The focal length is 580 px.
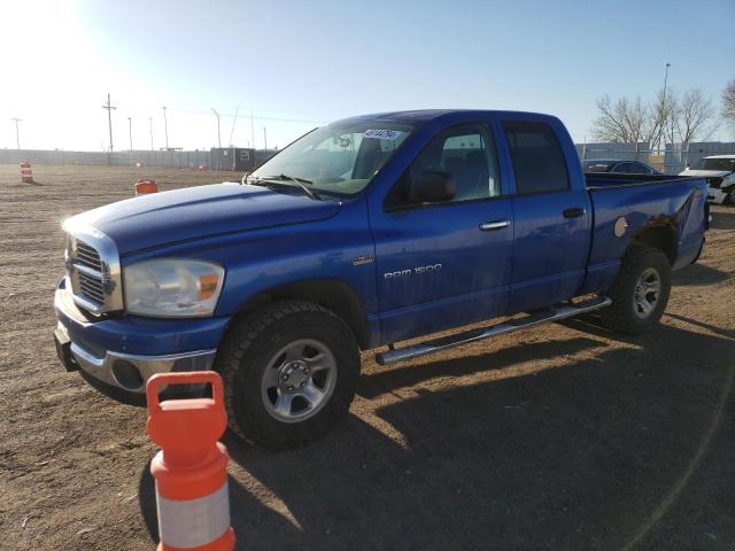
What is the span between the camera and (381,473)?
127 inches

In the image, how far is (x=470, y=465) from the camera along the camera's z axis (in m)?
3.30

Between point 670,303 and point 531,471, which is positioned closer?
point 531,471

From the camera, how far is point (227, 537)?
1738 millimetres

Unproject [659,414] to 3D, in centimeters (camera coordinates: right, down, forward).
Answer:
(200, 96, 396)

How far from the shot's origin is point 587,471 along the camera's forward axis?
324cm

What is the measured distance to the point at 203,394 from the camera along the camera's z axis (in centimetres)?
315

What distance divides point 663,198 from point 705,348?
146cm

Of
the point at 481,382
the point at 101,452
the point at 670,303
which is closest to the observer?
the point at 101,452

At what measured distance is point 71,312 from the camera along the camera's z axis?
11.1 feet

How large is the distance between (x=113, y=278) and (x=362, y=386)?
2.10 m

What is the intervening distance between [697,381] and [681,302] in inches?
105

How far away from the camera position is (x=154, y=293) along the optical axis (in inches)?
118

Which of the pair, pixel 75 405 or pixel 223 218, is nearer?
pixel 223 218

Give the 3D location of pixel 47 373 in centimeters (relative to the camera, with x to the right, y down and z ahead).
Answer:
(-249, 76, 450)

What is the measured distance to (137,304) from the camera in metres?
3.02

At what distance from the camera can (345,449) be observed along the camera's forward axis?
348 cm

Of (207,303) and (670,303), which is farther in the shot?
(670,303)

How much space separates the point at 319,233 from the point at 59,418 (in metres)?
2.14

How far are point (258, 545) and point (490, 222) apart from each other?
261cm

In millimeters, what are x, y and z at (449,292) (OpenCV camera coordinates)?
(569, 115, 4012)

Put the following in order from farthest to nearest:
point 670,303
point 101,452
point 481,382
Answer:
point 670,303 > point 481,382 > point 101,452

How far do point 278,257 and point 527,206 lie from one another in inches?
83.5
